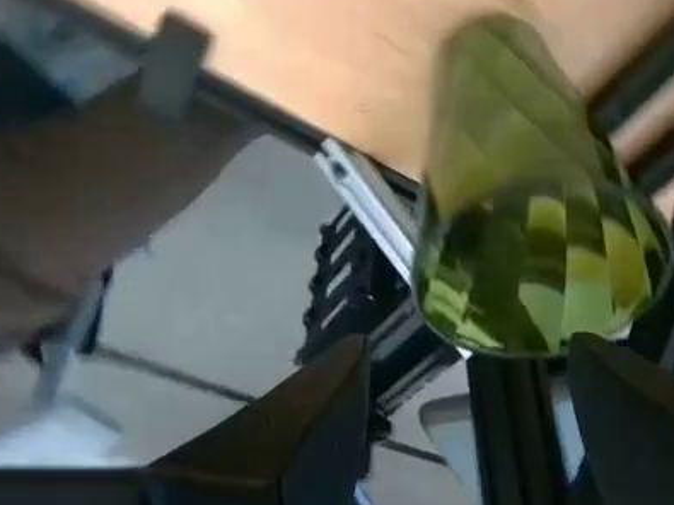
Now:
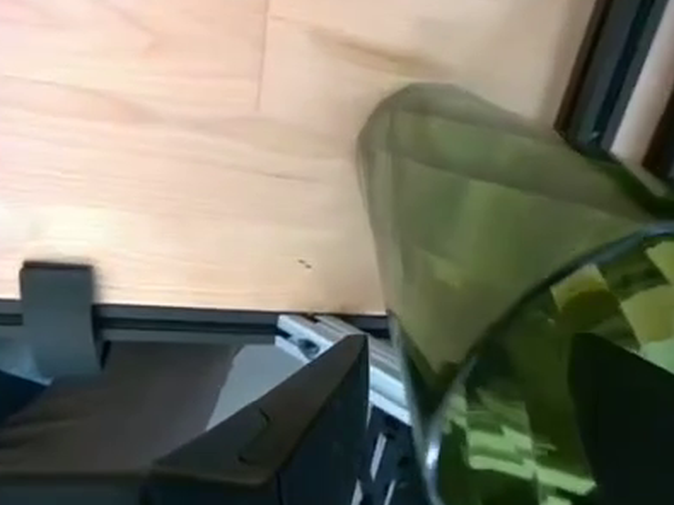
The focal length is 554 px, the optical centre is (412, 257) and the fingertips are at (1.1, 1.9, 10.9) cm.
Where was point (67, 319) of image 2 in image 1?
[177, 71]
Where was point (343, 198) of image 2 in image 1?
[417, 75]
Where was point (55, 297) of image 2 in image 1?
[176, 50]
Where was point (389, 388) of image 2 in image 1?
[386, 226]
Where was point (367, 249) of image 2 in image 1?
[421, 121]
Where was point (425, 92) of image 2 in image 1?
[512, 27]
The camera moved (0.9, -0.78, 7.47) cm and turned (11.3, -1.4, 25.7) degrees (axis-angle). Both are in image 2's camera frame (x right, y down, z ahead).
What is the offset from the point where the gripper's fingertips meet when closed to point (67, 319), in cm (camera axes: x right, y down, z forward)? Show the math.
In image 1: (177, 71)
Lens distortion: small
With the camera's turn undone = (177, 71) rotated by (-11.3, 1.4, -25.7) degrees = (167, 295)
Disparity in x = 167 − 67 = 100 px
Pixels from centre = 167 − 412 = -245 px
Depth = (focal length × move right − pixels from centre × move ahead) / disparity = (554 × 0.9 − (-245) × 7.47) / 100 = (498.6 − (-1830.15)) / 100 = 2328.75 / 100 = 23.3 cm
Right of the camera ≈ -14.7 cm
Down from the camera ≈ 2.6 cm
From the fingertips = (right, down, depth) − fingertips = (-14.7, 2.6, 23.3) − (1.1, 1.9, 10.9) = (-15.8, 0.7, 12.4) cm
If I closed now, would that point be between the fingertips? no
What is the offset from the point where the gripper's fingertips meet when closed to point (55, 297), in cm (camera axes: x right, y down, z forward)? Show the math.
In image 1: (176, 50)
Lens distortion: small
With the camera's turn undone = (176, 50) rotated by (-11.3, 1.4, -25.7) degrees = (159, 278)
Disparity in x = 159 − 55 = 104 px
Pixels from centre = 159 − 412 = -253 px
Depth = (focal length × move right − pixels from centre × move ahead) / disparity = (554 × 0.9 − (-253) × 7.47) / 104 = (498.6 − (-1889.91)) / 104 = 2388.51 / 104 = 23.0 cm
Right of the camera ≈ -15.0 cm
Down from the camera ≈ 1.7 cm
From the fingertips = (right, down, depth) − fingertips = (-15.0, 1.7, 23.0) − (1.1, 1.9, 10.9) = (-16.1, -0.2, 12.1) cm
If I closed now, would that point be between the fingertips? no
